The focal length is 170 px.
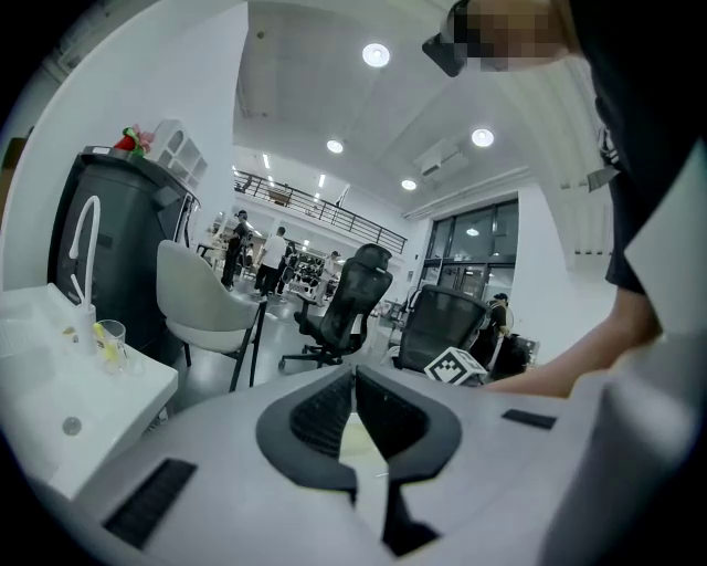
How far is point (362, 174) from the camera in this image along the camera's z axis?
5.810m

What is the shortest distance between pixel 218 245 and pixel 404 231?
6.710m

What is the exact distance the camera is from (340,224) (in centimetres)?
616.4

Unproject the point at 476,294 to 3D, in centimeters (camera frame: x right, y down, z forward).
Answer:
(340.6, 32.2, 394.4)

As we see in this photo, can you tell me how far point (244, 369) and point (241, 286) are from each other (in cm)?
323.4

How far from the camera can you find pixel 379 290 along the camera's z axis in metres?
1.280

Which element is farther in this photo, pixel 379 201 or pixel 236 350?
pixel 379 201

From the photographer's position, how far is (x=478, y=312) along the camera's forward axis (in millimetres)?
947

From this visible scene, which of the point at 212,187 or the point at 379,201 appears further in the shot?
the point at 379,201

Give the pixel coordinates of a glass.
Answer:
(109, 342)

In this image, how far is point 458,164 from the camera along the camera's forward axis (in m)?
3.835

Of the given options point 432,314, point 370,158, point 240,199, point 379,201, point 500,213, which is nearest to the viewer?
point 432,314

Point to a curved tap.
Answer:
(91, 254)

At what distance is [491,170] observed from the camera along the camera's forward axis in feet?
11.153

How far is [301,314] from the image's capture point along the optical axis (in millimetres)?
1246

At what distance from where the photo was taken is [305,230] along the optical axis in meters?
5.650

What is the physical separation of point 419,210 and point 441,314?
6219mm

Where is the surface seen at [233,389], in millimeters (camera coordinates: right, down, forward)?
(-514, 464, 558)

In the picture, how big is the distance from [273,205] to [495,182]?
269.83 inches
